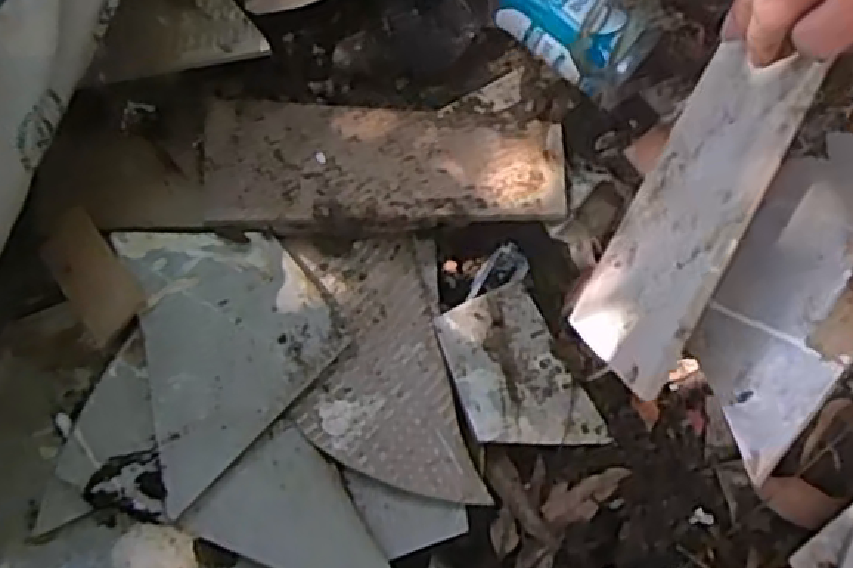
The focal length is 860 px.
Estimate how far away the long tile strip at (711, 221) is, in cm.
48.6
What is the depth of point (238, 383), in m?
0.633
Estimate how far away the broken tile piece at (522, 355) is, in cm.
69.7
